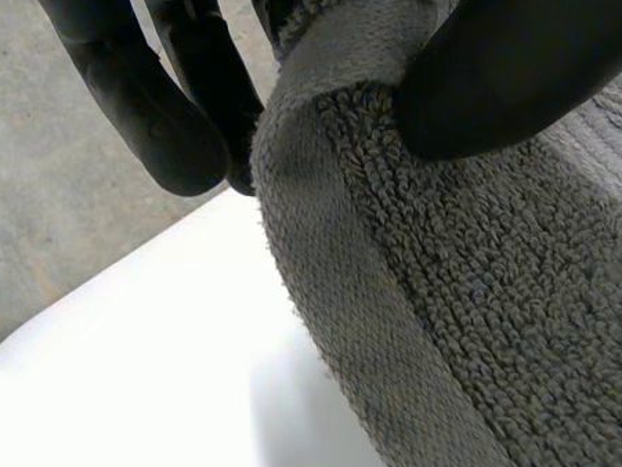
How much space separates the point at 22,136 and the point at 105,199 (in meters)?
0.094

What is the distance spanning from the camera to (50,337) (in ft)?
1.615

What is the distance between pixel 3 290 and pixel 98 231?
10.8 cm

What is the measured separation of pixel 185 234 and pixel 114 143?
0.383 feet

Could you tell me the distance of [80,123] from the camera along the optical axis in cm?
52.7

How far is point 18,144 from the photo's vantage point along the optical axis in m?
0.520

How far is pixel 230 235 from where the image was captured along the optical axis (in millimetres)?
463

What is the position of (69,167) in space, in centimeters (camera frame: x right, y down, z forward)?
(-23.5, -6.5, 53.7)

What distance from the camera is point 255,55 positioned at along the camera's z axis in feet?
1.786

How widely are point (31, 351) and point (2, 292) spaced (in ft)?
0.342

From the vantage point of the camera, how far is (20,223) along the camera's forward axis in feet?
1.778

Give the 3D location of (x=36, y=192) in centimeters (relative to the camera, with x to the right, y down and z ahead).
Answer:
(-26.5, -4.0, 53.6)

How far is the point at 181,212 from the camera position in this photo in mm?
575

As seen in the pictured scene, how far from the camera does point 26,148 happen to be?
52.2 centimetres

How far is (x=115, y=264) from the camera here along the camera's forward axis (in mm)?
568

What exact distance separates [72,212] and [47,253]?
4.9cm

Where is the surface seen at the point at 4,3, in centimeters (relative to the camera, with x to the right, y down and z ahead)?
(-27.2, -20.5, 48.2)
